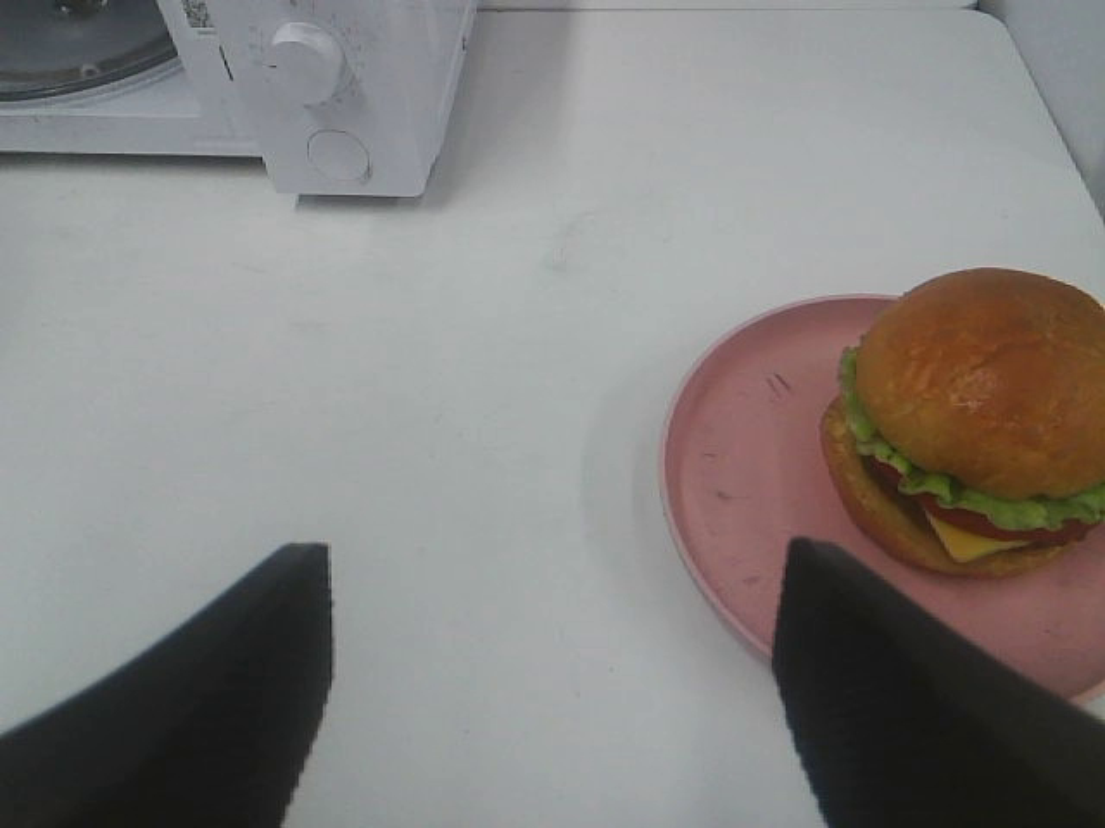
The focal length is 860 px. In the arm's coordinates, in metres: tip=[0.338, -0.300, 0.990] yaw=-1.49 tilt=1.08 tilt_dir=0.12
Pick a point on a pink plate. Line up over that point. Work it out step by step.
Pink plate: at (741, 468)
Spot straight below the gripper: below the picture
Offset right in the picture ≈ 0.079 m
Offset up in the picture ≈ 0.169 m
Picture right, in the arm's axes = (cos(yaw), sin(yaw)) = (cos(-1.49), sin(-1.49)) = (0.081, -0.997)
Picture up, in the arm's axes = (-sin(yaw), cos(yaw)) = (0.997, 0.081)
Move = offset right × picture right + offset up × picture up = 0.079 × (0.081, -0.997) + 0.169 × (0.997, 0.081) = (0.175, -0.065) m
Goal = tip + move = (0.338, -0.300) + (0.175, -0.065) = (0.513, -0.365) m
Length of the move = √(0.175² + (-0.065)²) = 0.187 m
Already lined up (within 0.02 m)? 0.187 ≥ 0.02, so no
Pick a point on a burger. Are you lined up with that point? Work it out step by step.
Burger: at (974, 416)
Spot straight below the gripper: below the picture
Offset right in the picture ≈ 0.136 m
Offset up in the picture ≈ 0.123 m
Picture right, in the arm's axes = (cos(yaw), sin(yaw)) = (cos(-1.49), sin(-1.49)) = (0.081, -0.997)
Picture up, in the arm's axes = (-sin(yaw), cos(yaw)) = (0.997, 0.081)
Move = offset right × picture right + offset up × picture up = 0.136 × (0.081, -0.997) + 0.123 × (0.997, 0.081) = (0.134, -0.126) m
Goal = tip + move = (0.338, -0.300) + (0.134, -0.126) = (0.472, -0.426) m
Length of the move = √(0.134² + (-0.126)²) = 0.184 m
Lined up (within 0.02 m)? 0.184 ≥ 0.02, so no
